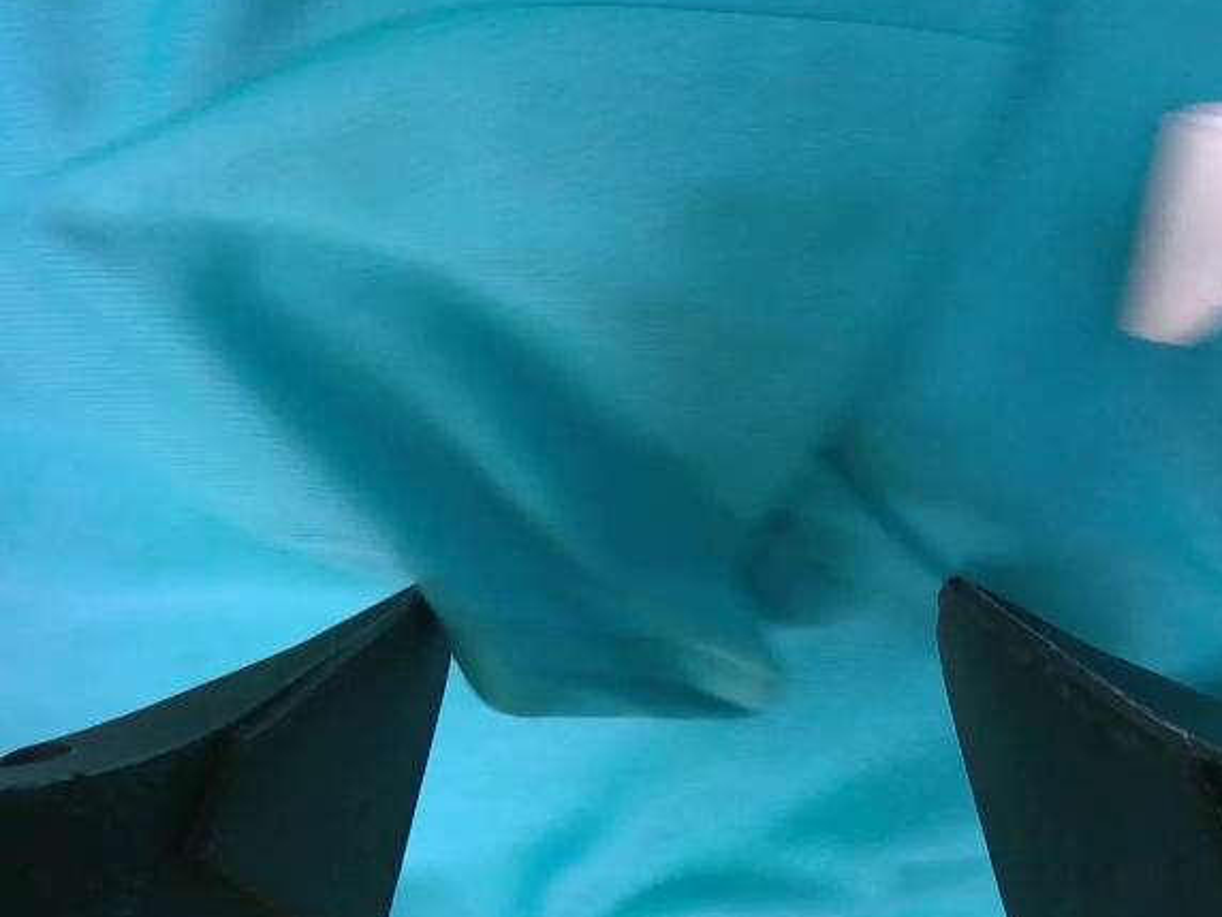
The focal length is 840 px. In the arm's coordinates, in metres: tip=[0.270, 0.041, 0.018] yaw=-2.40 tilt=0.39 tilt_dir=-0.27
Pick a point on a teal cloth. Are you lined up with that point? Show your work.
Teal cloth: at (663, 317)
Spot straight below the gripper: (696, 592)
Gap right in the picture ≈ -0.004 m
Gap up in the picture ≈ 0.051 m
Picture right, in the arm's axes = (cos(yaw), sin(yaw)) = (cos(-2.40), sin(-2.40)) = (-0.737, -0.675)
Picture up, in the arm's axes = (-sin(yaw), cos(yaw)) = (0.675, -0.737)
Move = gap right × picture right + gap up × picture up = -0.004 × (-0.737, -0.675) + 0.051 × (0.675, -0.737) = (0.037, -0.035) m
New position = tip + move = (0.270, 0.041) + (0.037, -0.035) = (0.307, 0.006) m
Distance to move = √(0.037² + (-0.035)²) = 0.051 m
Lined up (within 0.02 m)? 0.051 ≥ 0.02, so no
